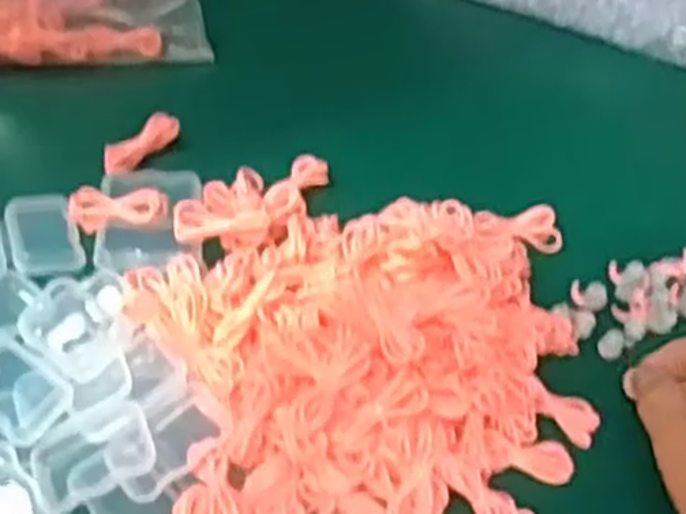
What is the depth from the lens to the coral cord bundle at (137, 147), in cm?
57.6
